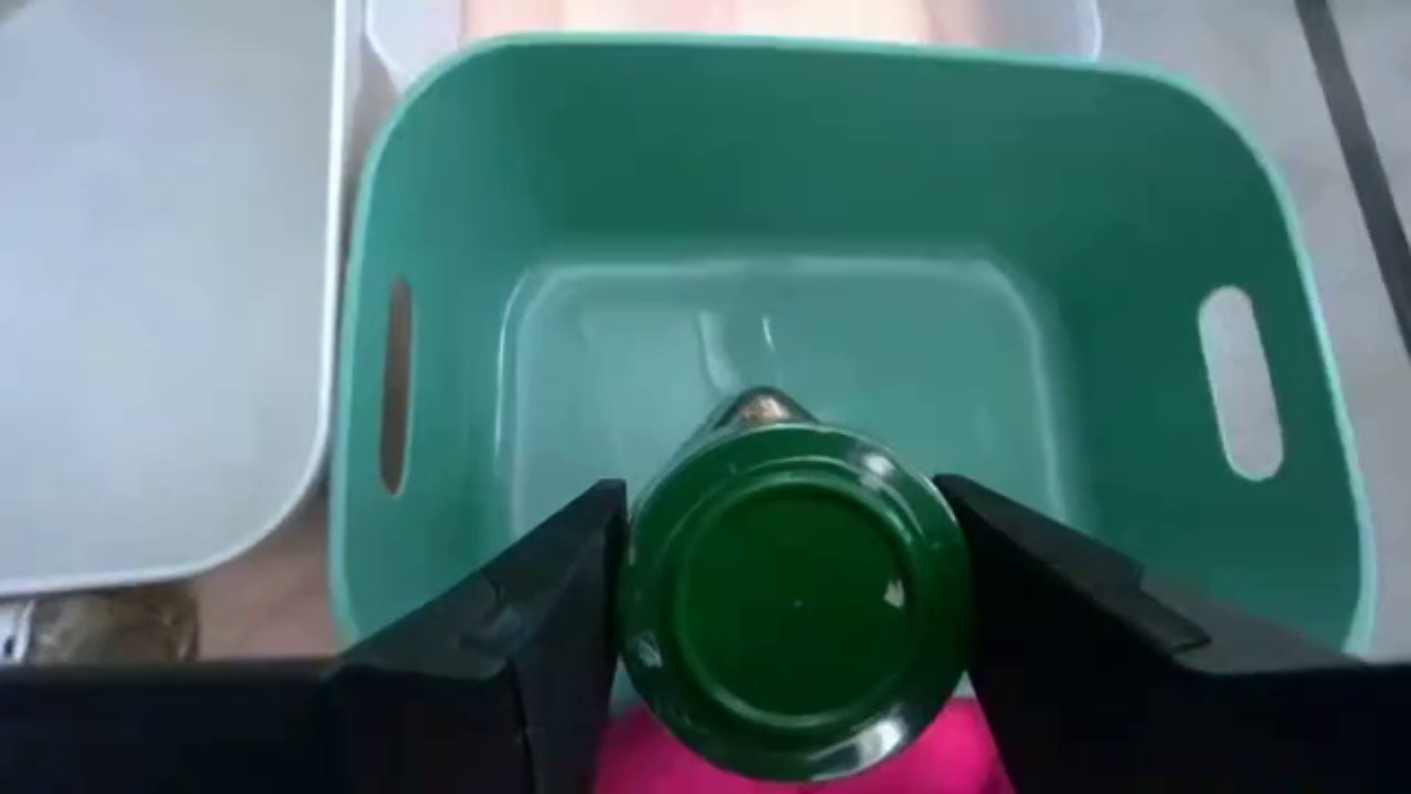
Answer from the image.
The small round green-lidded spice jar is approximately 4.5 cm in width.
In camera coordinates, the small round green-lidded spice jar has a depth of 8.7 cm.
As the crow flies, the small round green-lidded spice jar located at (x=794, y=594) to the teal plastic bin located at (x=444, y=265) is 13.2 cm.
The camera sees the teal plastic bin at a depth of 17.9 cm.
